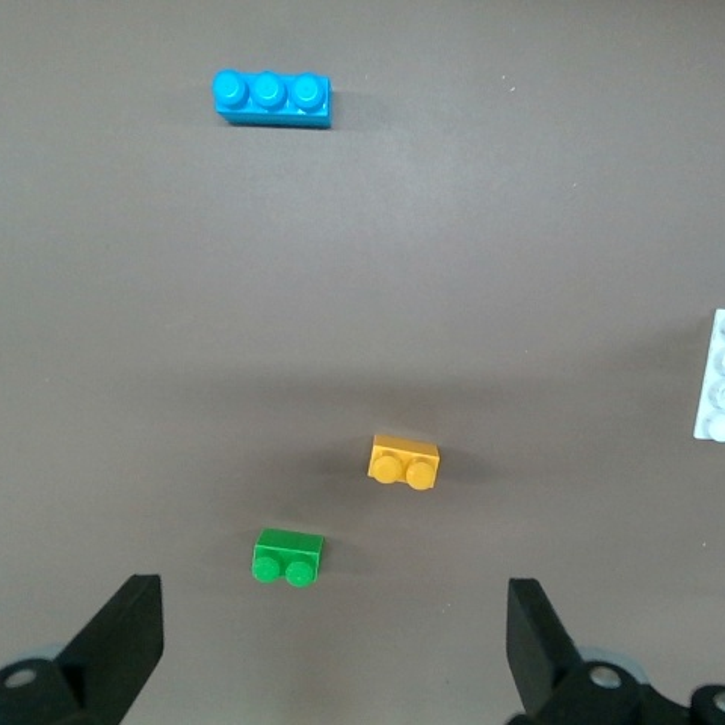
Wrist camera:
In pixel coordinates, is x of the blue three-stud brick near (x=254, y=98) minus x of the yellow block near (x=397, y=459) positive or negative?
Negative

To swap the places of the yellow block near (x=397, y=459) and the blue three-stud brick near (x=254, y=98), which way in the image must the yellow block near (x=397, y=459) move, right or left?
Left

